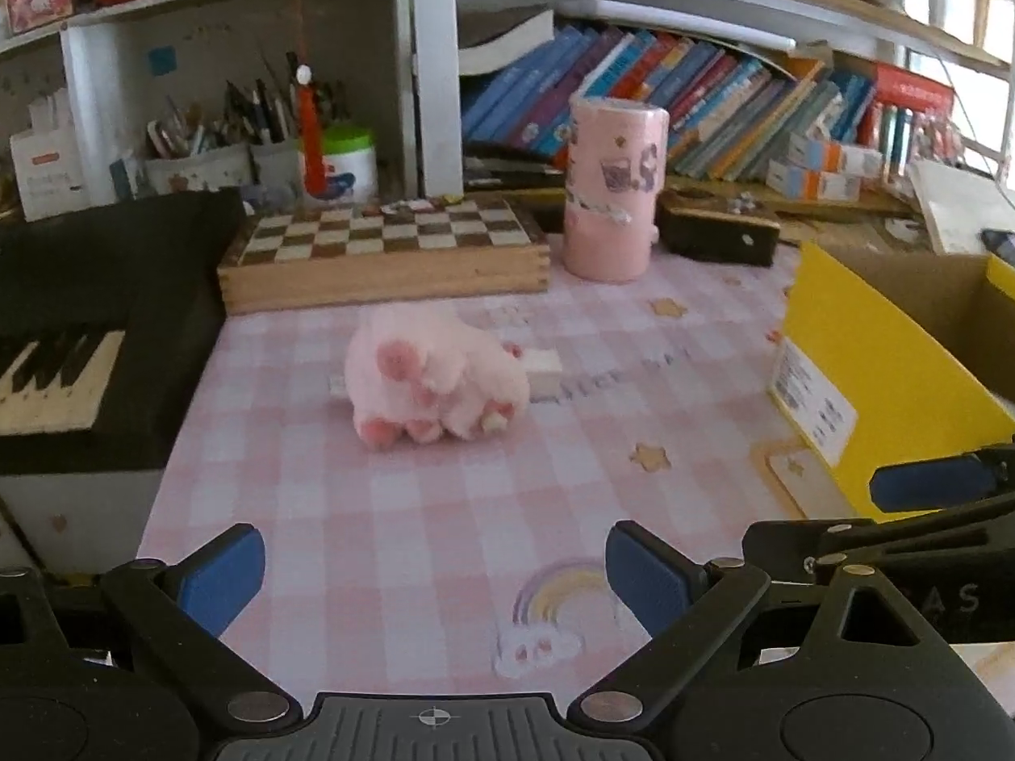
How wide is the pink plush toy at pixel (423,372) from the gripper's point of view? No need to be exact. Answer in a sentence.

For the pink plush toy at pixel (423,372), the width is 10 centimetres.

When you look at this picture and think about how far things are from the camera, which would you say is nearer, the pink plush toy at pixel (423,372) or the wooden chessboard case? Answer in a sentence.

Of the pink plush toy at pixel (423,372) and the wooden chessboard case, nearest the camera position is the pink plush toy.

